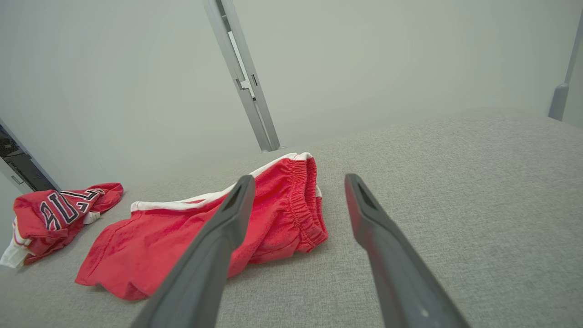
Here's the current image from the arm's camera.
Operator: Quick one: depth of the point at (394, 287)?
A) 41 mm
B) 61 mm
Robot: B
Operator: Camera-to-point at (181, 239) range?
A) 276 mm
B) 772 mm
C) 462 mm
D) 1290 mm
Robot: A
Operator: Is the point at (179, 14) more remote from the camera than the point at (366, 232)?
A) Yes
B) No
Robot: A
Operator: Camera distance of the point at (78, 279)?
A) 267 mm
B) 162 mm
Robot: A
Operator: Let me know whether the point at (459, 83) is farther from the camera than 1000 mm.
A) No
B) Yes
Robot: A
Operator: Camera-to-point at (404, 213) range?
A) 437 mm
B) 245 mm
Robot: B
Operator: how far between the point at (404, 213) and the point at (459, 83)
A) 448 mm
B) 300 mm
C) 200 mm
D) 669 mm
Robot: D
